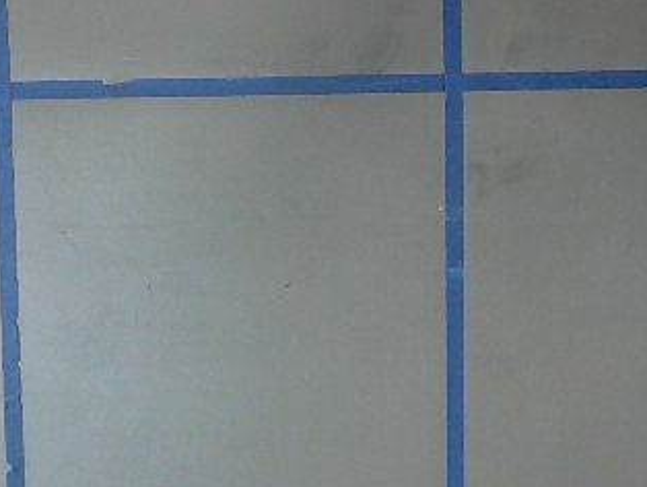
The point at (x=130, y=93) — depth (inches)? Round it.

20 in

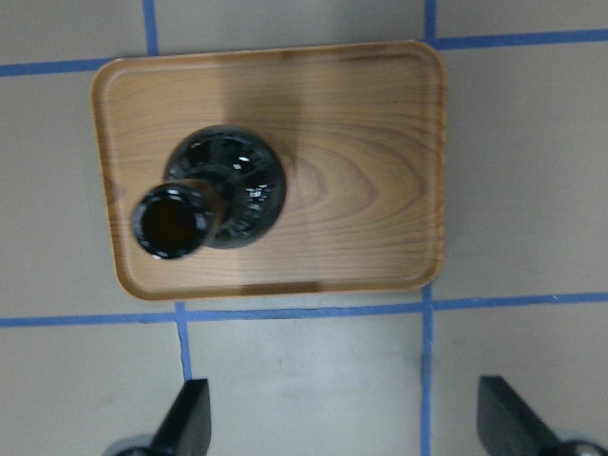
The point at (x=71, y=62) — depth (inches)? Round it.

15 in

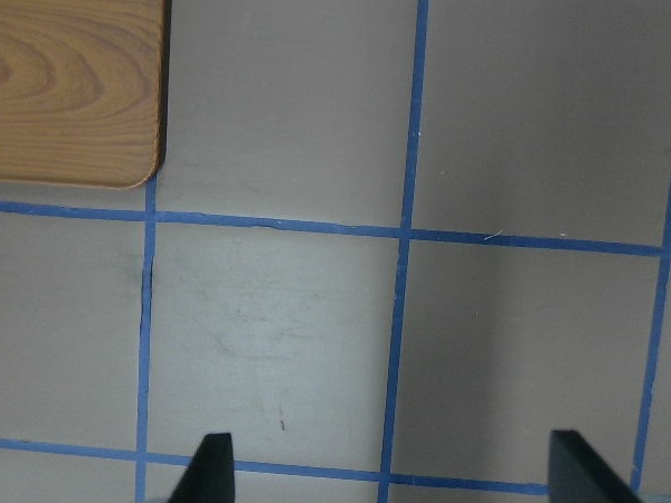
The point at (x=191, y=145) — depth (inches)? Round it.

19 in

